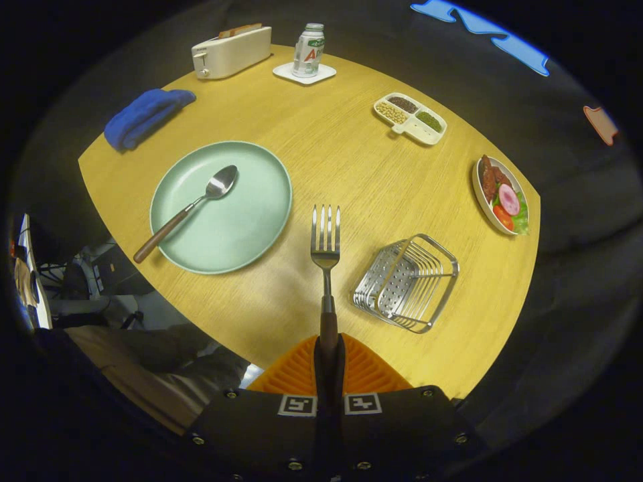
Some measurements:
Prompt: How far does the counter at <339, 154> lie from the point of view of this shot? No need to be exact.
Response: 34 centimeters.

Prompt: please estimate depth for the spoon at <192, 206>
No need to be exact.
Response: 26 centimeters.

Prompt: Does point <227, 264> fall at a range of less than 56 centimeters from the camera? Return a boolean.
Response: True

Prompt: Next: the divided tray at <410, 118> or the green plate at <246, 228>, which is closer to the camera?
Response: The green plate.

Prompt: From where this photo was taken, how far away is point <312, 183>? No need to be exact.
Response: 32 centimeters.

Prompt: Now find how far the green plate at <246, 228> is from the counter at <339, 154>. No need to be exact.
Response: 20 centimeters.

